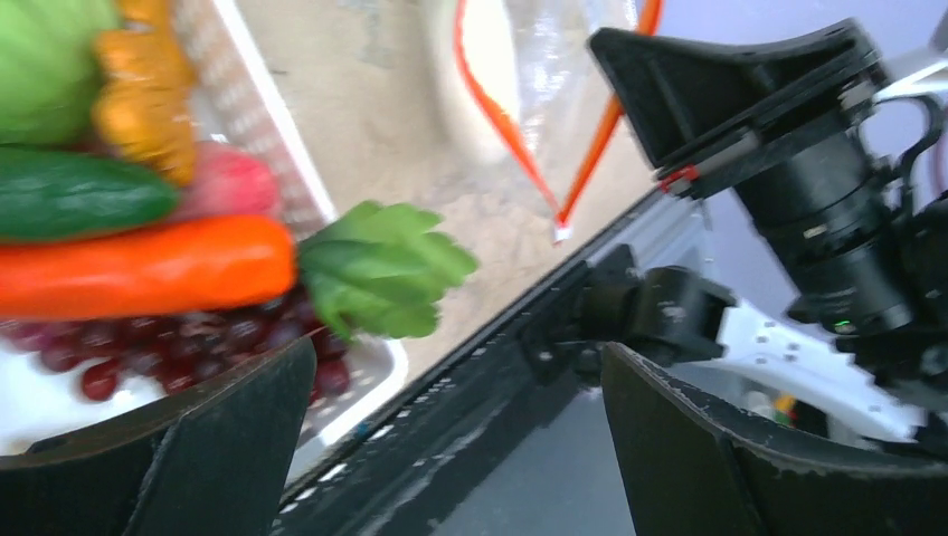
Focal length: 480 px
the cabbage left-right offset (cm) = 16.0 to the left
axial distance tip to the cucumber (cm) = 5.7
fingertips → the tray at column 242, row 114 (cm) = 20.7
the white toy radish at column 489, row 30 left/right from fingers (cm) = 1.3 to the right
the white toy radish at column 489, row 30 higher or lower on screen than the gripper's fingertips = higher
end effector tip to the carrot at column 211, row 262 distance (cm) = 12.9
